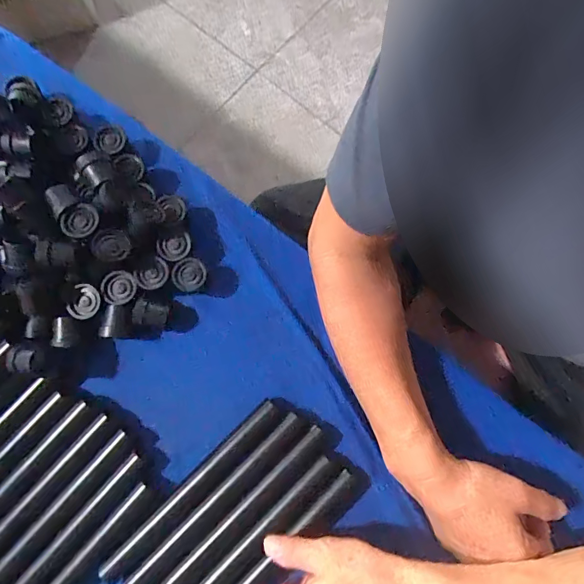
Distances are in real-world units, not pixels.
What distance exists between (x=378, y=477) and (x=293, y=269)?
0.240 meters

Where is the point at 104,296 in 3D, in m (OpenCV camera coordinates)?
(-0.190, 0.004, 0.389)

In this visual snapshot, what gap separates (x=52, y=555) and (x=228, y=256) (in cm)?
33.5

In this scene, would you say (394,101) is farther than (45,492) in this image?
No

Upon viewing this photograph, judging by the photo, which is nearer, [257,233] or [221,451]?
[221,451]

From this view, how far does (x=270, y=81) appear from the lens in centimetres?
115.9

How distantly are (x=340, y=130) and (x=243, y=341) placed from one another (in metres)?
0.972

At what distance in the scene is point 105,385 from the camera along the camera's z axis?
1.290 ft

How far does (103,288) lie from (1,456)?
187 mm

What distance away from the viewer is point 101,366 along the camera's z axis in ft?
1.285

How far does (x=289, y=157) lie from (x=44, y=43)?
2.902ft

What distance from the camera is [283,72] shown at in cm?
113.9

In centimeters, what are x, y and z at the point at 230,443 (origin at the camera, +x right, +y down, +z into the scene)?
(-6.1, 15.1, 38.2)

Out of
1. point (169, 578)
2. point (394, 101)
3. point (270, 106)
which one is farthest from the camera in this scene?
point (270, 106)

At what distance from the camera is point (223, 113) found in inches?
47.21

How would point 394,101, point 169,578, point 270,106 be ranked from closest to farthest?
1. point 394,101
2. point 169,578
3. point 270,106

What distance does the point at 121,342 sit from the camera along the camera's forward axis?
398 millimetres

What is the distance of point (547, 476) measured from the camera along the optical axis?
0.404 meters

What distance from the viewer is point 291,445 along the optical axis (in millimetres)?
380

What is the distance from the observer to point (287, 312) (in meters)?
0.444

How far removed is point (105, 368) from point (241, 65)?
3.521 ft

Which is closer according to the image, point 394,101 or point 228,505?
point 394,101

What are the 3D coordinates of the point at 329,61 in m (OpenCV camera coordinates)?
(0.119, -0.742, 1.229)
